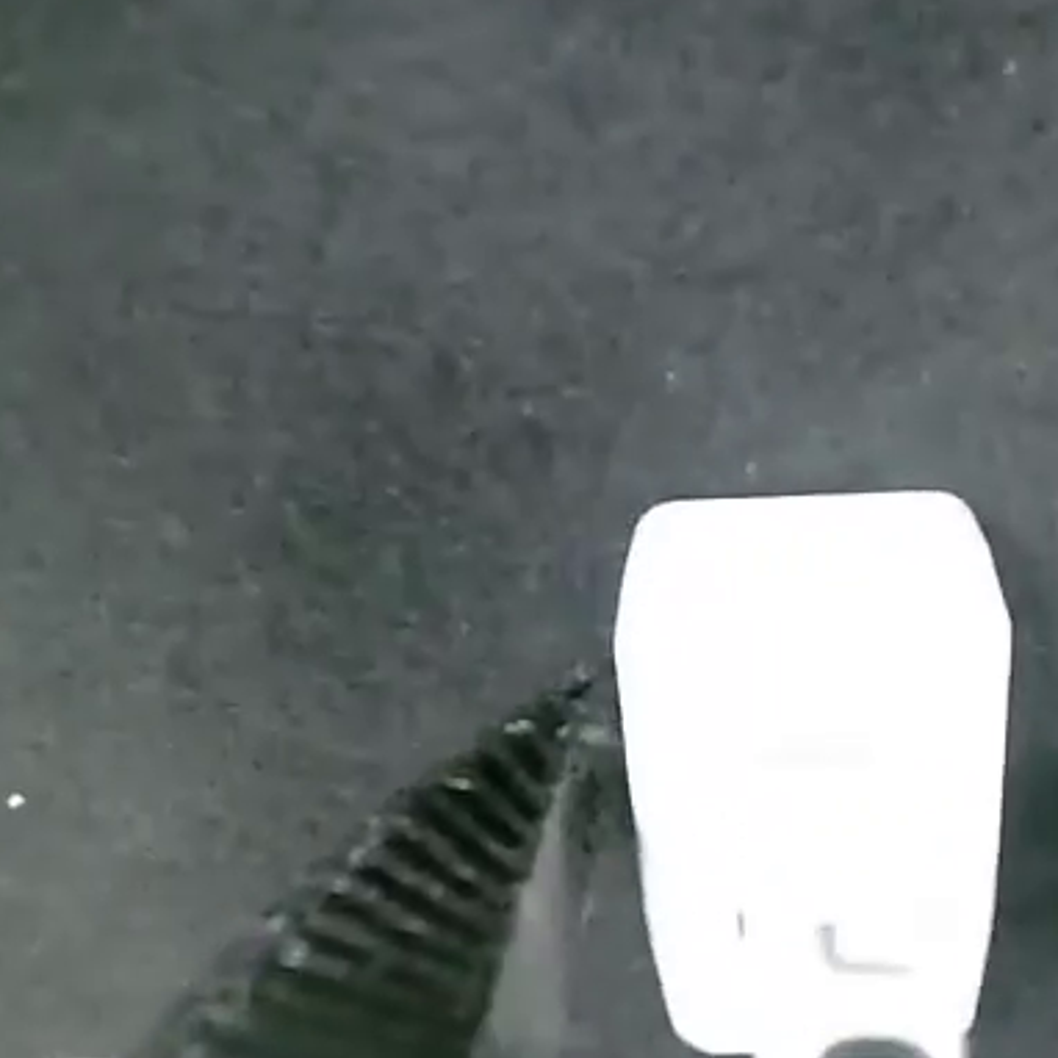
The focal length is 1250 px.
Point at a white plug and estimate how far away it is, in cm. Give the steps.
Position in the image: (812, 646)
Edge pixels: (636, 813), (1001, 799)
Apparent span = √((1001 - 636)² + (813 - 799)²) = 365 px
Physical span ≈ 3.3 cm
Distance = focal length · physical span / apparent span = 1250 · 3.3 / 365 = 11.3 cm
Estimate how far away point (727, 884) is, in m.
0.111
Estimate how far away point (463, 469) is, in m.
0.123
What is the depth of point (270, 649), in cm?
13.6
